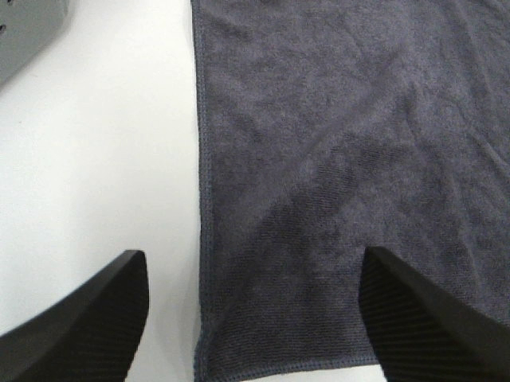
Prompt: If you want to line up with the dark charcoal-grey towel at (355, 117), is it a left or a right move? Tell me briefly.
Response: Right!

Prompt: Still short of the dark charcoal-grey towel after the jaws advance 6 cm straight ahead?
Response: yes

